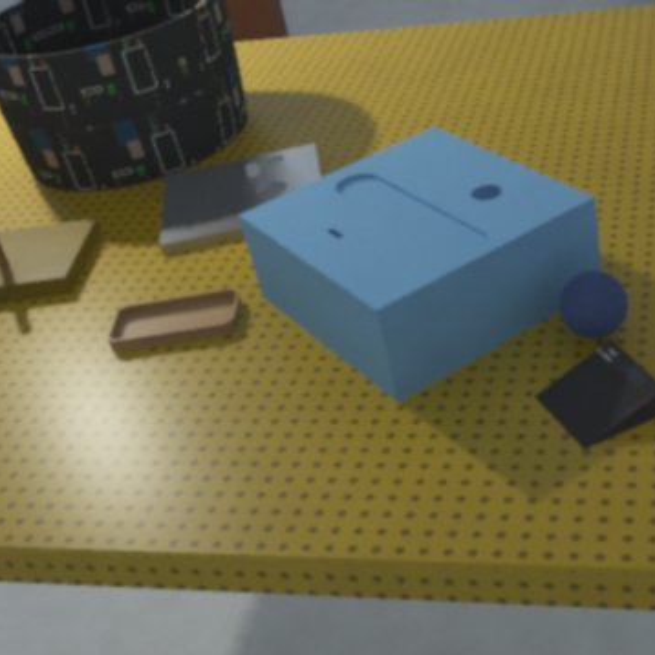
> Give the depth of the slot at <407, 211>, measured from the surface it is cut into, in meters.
0.004 m.
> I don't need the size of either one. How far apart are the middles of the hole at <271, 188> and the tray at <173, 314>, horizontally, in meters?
0.185 m.
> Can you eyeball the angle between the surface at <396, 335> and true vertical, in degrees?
0 degrees.
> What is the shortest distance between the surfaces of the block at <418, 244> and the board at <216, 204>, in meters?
0.062 m.
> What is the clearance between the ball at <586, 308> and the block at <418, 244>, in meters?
0.015 m.
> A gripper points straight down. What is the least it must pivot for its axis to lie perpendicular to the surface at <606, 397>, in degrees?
18 degrees.
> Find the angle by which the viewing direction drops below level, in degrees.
33 degrees.
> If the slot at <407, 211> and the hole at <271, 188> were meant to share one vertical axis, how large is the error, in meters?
0.225 m.
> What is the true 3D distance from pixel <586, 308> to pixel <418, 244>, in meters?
0.112 m.
